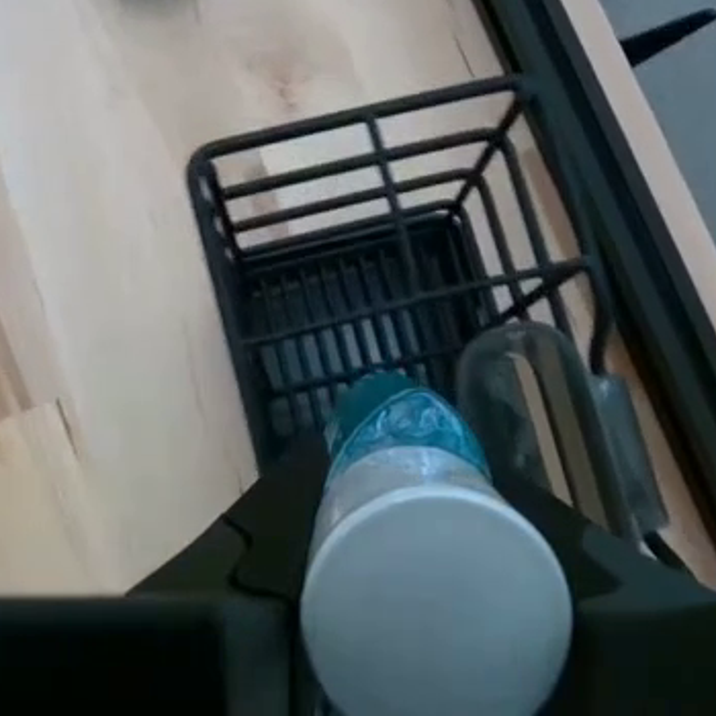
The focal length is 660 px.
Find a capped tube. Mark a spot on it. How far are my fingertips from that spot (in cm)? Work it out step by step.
Where the fingertips would meet: pixel (386, 462), depth ~ 10.9 cm
Capped tube: pixel (428, 563), depth ~ 5.7 cm
Ahead = object depth - fingertip depth = 5.7 - 10.9 = -5.2 cm
Right of the fingertips ~ -0.1 cm
Down from the fingertips ~ 0.0 cm
Total distance = sqrt(ahead**2 + right**2 + down**2) = sqrt((-5.2)**2 + (-0.1)**2 + 0.0**2) = 5.2 cm
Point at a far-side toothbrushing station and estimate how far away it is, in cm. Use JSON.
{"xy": [383, 269], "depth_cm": 19.2}
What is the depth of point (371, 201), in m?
0.200
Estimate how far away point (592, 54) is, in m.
0.201
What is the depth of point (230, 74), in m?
0.205
